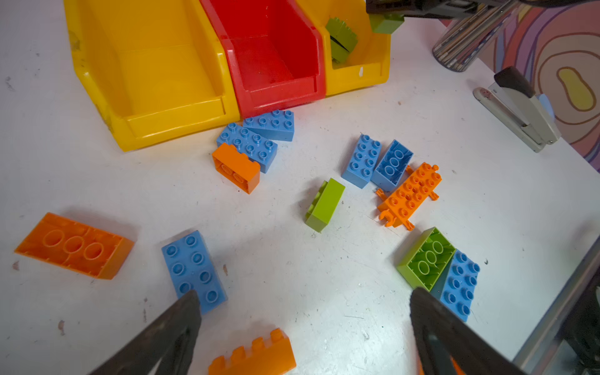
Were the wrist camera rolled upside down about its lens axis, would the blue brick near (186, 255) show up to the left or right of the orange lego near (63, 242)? left
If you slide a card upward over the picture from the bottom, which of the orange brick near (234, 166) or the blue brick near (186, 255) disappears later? the orange brick
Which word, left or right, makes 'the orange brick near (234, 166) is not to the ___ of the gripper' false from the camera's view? left
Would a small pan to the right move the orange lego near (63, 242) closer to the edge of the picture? yes
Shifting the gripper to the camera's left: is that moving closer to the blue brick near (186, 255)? yes
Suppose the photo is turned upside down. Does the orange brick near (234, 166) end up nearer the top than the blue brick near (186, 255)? no
